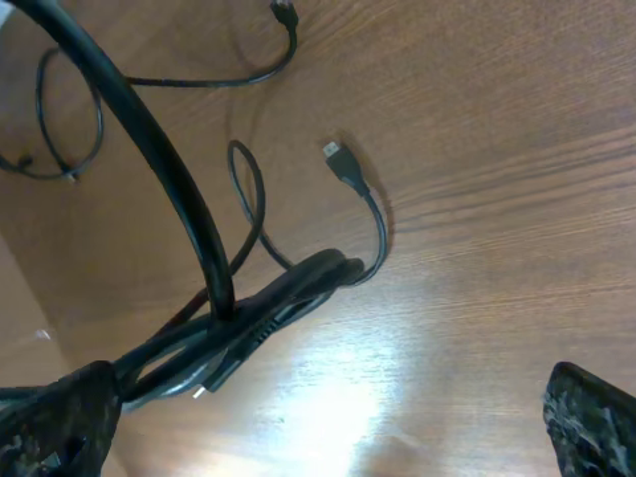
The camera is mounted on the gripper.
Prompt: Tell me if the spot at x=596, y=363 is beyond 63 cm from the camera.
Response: Nope.

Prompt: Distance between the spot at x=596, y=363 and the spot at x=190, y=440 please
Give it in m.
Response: 0.595 m.

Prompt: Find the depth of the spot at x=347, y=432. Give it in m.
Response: 0.477 m.

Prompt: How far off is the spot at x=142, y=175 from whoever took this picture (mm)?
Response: 524 mm.

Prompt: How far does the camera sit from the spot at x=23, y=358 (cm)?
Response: 80.1 cm.

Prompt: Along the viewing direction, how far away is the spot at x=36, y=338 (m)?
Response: 0.824 m.

